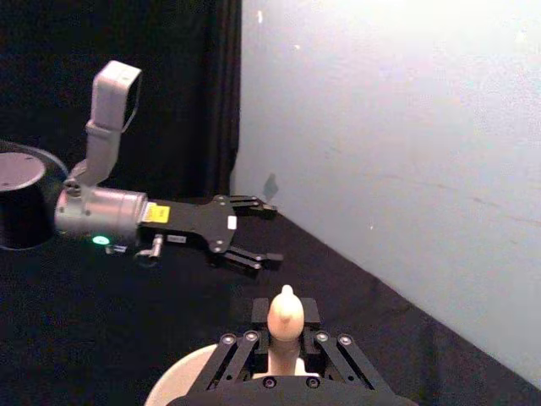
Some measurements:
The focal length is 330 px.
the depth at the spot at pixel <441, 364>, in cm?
About 37.5cm.

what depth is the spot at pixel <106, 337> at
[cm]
36.2cm or so.

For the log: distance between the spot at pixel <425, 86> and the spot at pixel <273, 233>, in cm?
Somewhere around 38.2cm.

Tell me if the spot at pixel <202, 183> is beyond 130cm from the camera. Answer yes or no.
no

